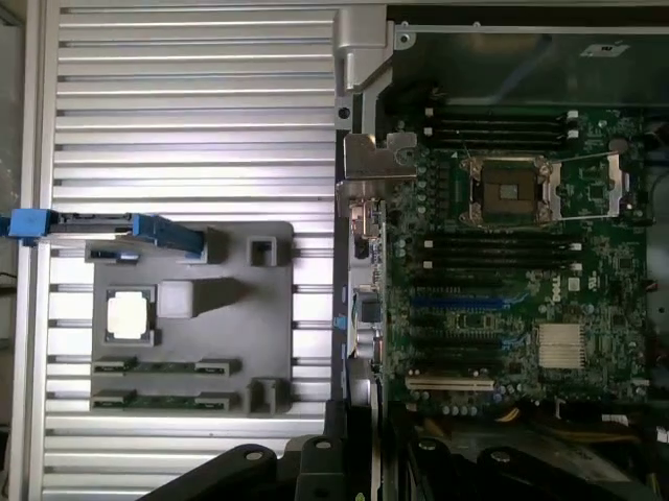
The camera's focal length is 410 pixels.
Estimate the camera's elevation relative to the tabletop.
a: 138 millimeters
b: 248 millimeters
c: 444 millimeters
c
